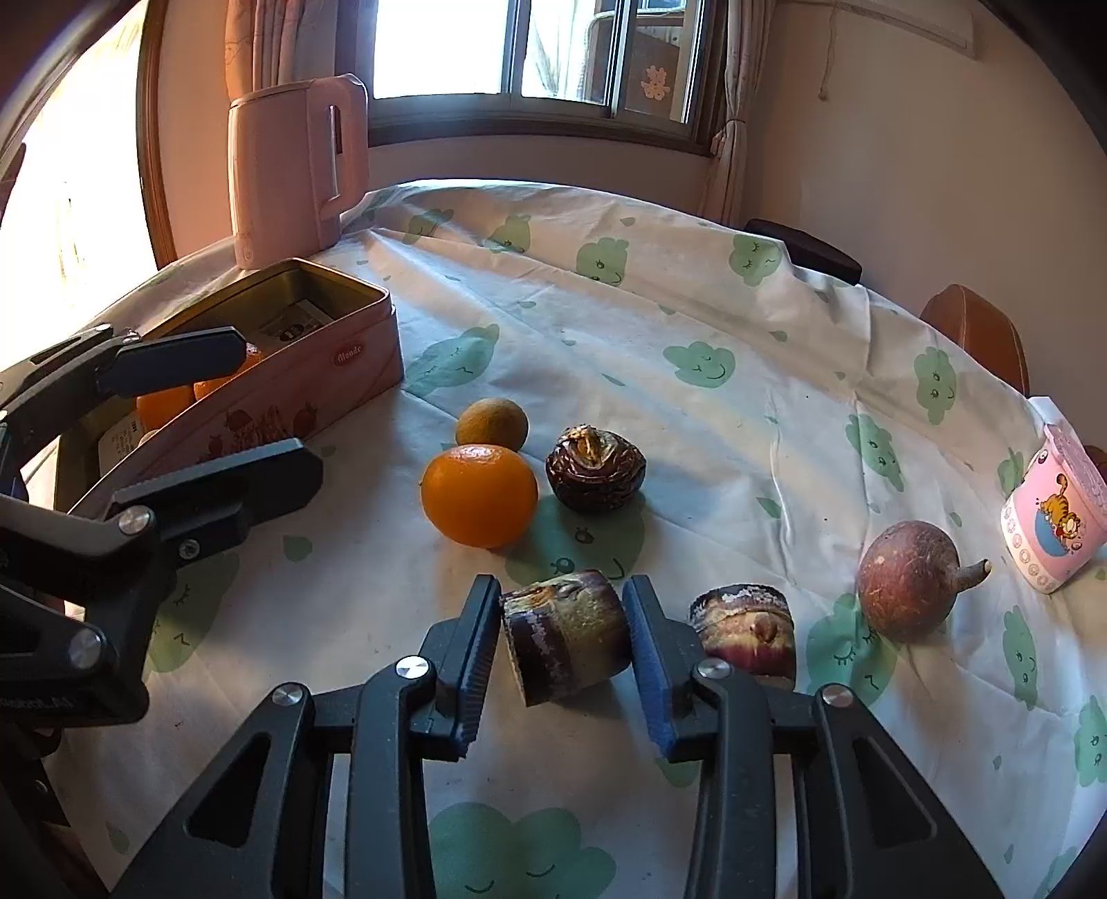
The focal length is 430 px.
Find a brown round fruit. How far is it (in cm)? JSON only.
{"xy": [493, 420], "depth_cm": 16.3}
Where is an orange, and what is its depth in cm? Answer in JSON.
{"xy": [478, 488], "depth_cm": 13.1}
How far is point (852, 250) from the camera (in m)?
1.585
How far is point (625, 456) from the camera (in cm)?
15.6
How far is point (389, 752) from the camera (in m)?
0.054
